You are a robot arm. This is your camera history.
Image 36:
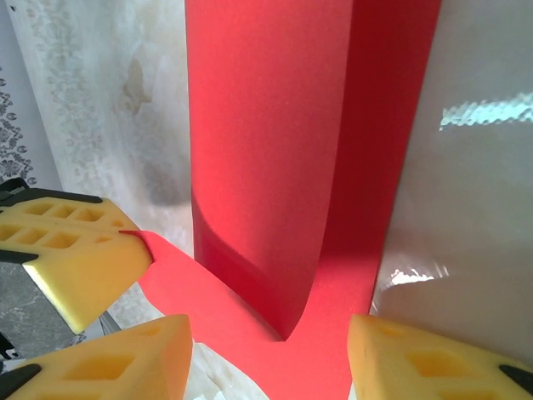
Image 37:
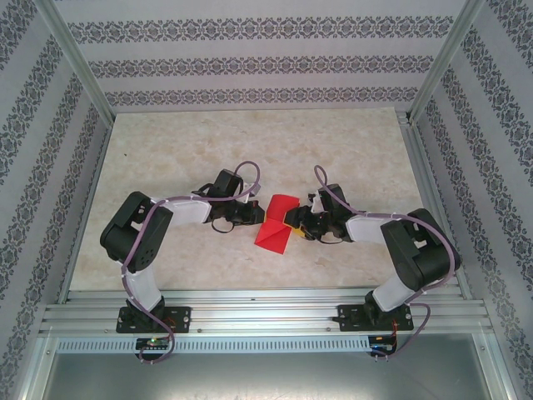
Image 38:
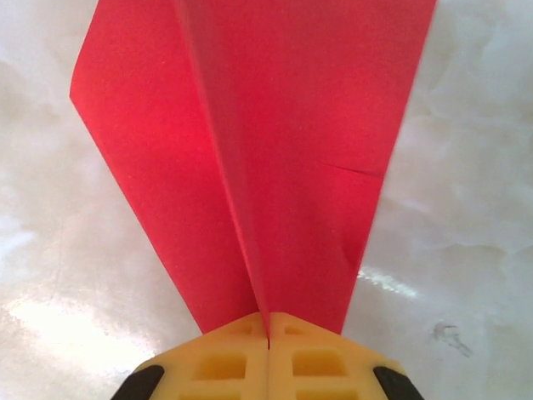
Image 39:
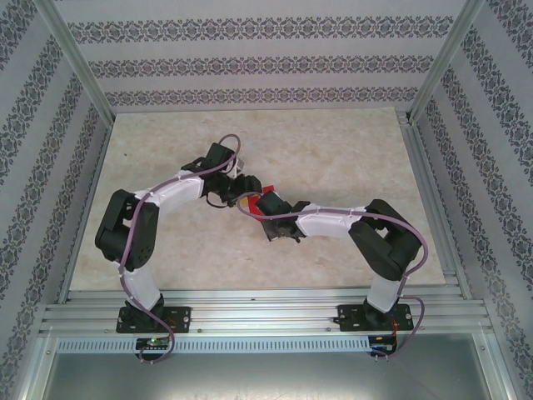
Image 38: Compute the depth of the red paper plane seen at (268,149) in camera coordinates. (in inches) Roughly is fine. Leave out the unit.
4

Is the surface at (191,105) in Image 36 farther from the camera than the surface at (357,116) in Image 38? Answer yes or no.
yes

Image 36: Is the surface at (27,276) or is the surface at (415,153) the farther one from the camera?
surface at (27,276)

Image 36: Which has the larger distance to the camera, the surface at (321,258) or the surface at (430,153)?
surface at (321,258)

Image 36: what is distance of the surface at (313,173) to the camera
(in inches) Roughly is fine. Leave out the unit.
4

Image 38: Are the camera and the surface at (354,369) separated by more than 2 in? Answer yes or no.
yes

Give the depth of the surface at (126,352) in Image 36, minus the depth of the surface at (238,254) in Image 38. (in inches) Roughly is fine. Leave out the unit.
-1

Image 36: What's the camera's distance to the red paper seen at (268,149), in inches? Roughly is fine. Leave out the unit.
4

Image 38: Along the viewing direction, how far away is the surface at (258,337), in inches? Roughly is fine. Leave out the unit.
3

